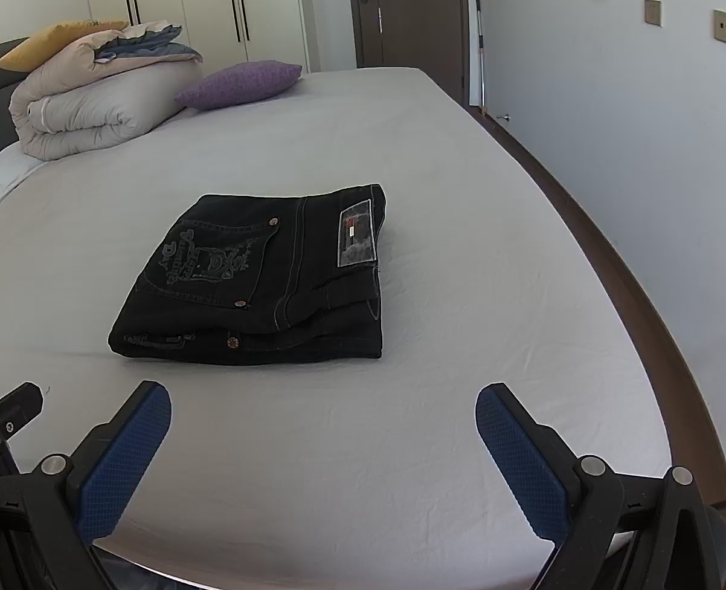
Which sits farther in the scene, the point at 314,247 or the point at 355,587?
the point at 314,247

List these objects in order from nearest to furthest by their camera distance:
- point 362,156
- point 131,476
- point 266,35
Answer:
point 131,476
point 362,156
point 266,35

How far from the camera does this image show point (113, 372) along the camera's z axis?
25.9cm

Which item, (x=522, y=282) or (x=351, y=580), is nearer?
(x=351, y=580)

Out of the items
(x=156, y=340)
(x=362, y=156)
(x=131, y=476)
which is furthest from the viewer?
(x=362, y=156)

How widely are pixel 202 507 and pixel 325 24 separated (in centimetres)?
328.6

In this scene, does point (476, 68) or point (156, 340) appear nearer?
point (156, 340)

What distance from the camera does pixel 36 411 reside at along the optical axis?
12.3 centimetres

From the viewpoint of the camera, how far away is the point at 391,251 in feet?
1.180

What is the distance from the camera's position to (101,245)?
45.1 cm

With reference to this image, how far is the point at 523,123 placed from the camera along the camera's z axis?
217.0cm

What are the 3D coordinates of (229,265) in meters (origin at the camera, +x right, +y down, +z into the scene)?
(-0.122, -0.027, 0.327)

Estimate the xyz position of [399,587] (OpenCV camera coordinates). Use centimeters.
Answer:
(2.2, 14.6, 14.4)

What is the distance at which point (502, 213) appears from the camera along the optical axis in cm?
40.3

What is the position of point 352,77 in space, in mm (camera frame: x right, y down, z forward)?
(-25, -822, 1247)

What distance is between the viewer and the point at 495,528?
0.164 m

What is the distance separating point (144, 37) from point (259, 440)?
1408 millimetres

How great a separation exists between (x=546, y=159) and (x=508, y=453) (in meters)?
2.309

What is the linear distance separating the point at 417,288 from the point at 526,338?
10.2 centimetres

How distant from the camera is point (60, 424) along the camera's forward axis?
215 millimetres

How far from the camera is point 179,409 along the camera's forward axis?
9.07 inches

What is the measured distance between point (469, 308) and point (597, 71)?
5.632 ft

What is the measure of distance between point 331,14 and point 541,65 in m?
1.755
